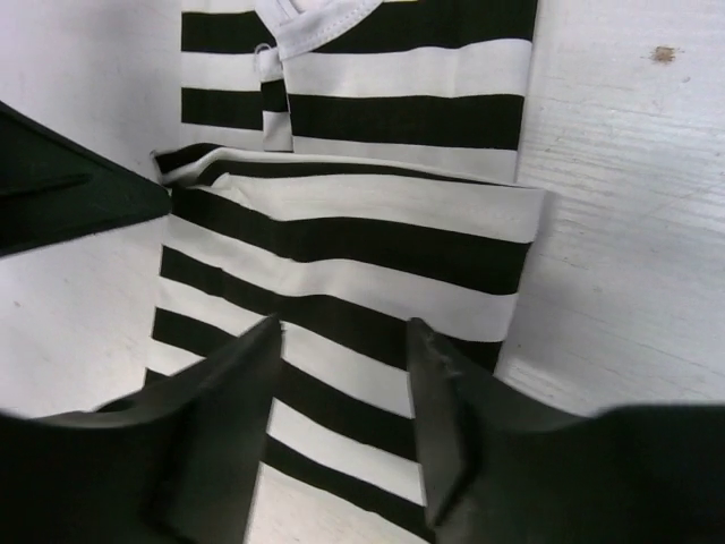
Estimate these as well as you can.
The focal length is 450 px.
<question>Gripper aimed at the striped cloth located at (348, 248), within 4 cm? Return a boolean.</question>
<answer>true</answer>
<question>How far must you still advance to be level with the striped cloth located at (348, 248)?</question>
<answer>About 54 mm along the axis.</answer>
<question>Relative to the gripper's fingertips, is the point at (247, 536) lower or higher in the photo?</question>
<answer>The point at (247, 536) is lower in the photo.</answer>
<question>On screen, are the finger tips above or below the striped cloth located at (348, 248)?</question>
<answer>The finger tips appear below the striped cloth located at (348, 248) in the 2D image.</answer>
